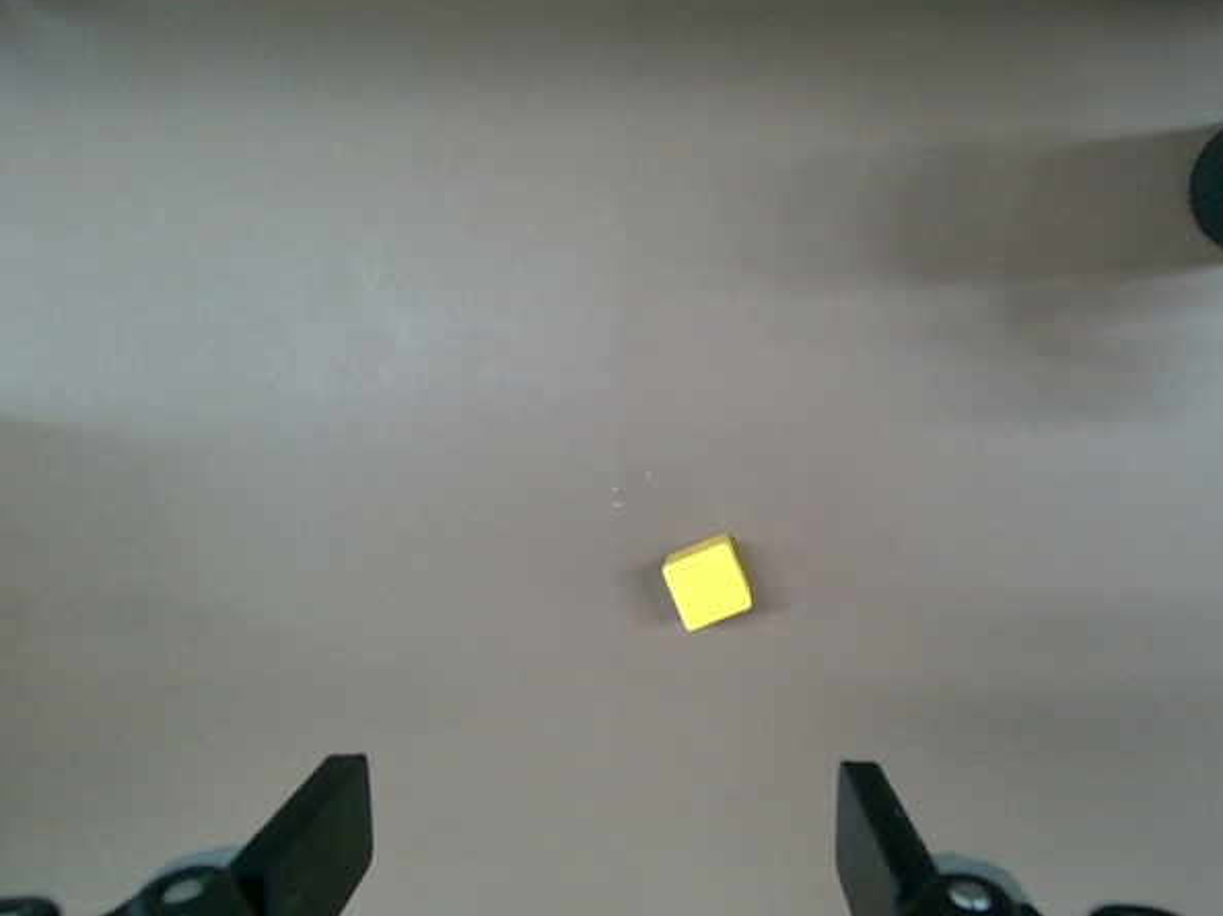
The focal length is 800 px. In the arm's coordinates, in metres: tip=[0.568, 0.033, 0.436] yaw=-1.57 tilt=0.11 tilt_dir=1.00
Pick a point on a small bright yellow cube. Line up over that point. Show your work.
Small bright yellow cube: at (707, 579)
Going straight down, the gripper lands at: (699, 536)
Error right in the picture ≈ 0.006 m
Error up in the picture ≈ -0.025 m
Picture right, in the arm's axes = (cos(yaw), sin(yaw)) = (cos(-1.57), sin(-1.57)) = (0.001, -1.000)
Picture up, in the arm's axes = (-sin(yaw), cos(yaw)) = (1.000, 0.001)
Move = error right × picture right + error up × picture up = 0.006 × (0.001, -1.000) + (-0.025) × (1.000, 0.001) = (-0.025, -0.006) m
Target = tip + move = (0.568, 0.033) + (-0.025, -0.006) = (0.543, 0.027) m
Distance to move = √((-0.025)² + (-0.006)²) = 0.026 m
Lined up before moving (within 0.02 m)? 0.026 ≥ 0.02, so no
